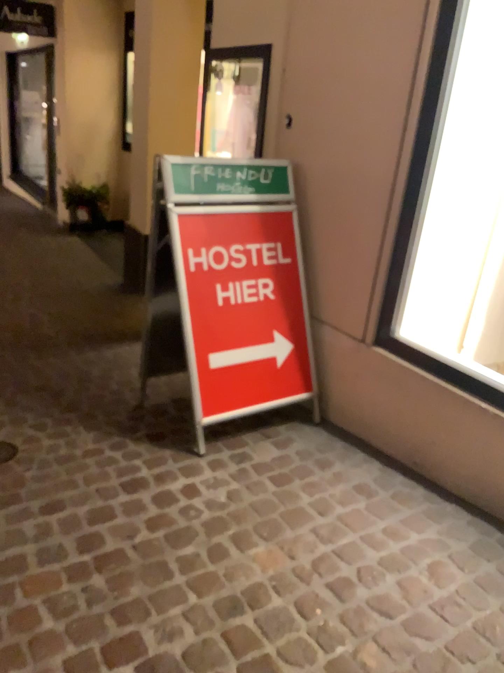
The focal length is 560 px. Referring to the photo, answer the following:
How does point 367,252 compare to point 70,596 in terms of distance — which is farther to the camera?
point 367,252

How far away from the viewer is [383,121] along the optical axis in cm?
214

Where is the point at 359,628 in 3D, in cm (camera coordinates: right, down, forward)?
(29, 79, 148)

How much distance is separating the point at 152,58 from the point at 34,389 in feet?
8.90

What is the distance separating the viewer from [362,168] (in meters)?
2.25

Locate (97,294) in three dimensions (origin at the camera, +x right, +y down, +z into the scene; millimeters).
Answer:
(-1174, -264, 4281)

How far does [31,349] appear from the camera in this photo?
3.24 m

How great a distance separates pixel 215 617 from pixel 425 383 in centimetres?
112

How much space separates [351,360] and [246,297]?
1.74 feet

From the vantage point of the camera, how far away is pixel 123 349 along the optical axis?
10.9 feet

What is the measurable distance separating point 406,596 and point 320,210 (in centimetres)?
156

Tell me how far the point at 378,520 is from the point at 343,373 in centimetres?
75

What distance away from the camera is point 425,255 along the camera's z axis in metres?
2.29

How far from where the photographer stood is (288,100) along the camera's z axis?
256cm

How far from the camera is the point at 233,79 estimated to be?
3.13 meters

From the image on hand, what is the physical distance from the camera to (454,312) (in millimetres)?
2475

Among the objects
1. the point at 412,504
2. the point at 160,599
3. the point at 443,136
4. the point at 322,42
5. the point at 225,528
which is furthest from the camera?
the point at 322,42

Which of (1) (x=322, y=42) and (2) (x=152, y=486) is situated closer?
(2) (x=152, y=486)

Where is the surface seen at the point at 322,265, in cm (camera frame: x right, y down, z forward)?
(32, -28, 250)

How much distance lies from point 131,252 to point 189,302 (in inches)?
102

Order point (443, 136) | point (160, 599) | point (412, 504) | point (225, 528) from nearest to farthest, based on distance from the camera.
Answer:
point (160, 599), point (225, 528), point (412, 504), point (443, 136)

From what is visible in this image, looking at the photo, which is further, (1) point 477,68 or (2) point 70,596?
(1) point 477,68

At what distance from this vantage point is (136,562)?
5.49 feet
